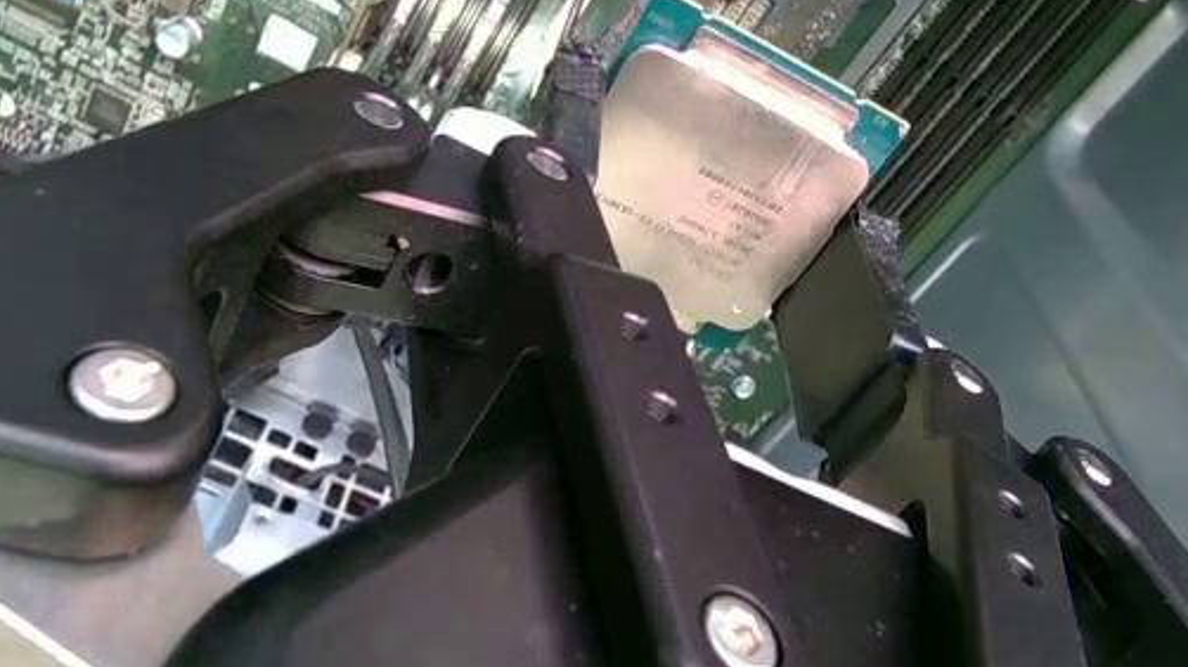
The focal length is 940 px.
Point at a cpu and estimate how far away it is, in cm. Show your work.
Pixel: (730, 192)
Edge pixels: (599, 111), (825, 241)
Size in pixels = √((825 - 599)² + (241 - 111)²) = 261 px
Real size ≈ 4.2 cm
Depth = focal length · real size / size in pixels = 940 · 4.2 / 261 = 15.1 cm
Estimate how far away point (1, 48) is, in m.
0.248
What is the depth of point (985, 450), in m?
0.101
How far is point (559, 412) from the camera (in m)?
0.080
